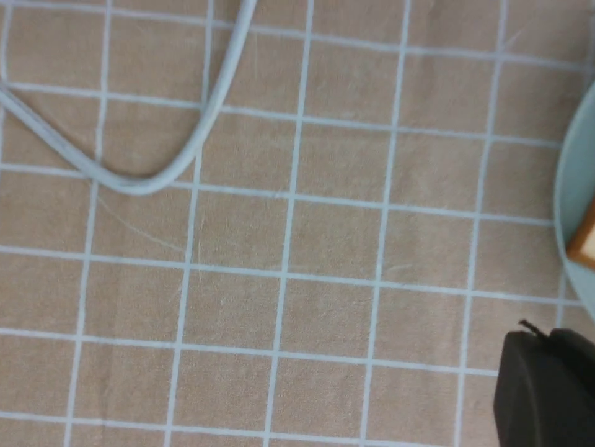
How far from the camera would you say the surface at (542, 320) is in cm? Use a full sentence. Measured from the camera, the surface at (542, 320) is 29.0 centimetres away.
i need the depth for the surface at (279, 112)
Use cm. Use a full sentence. The surface at (279, 112) is at a depth of 28.3 centimetres.
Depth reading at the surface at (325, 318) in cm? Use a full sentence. Along the camera's viewing axis, the surface at (325, 318) is 28.4 centimetres out.
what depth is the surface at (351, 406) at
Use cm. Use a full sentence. The distance between the lens and the surface at (351, 406) is 28.4 centimetres.
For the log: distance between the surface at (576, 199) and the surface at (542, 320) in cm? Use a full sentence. The surface at (576, 199) and the surface at (542, 320) sit about 6.6 centimetres from each other.
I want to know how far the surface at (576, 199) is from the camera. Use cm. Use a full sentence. The surface at (576, 199) is at a depth of 27.6 centimetres.
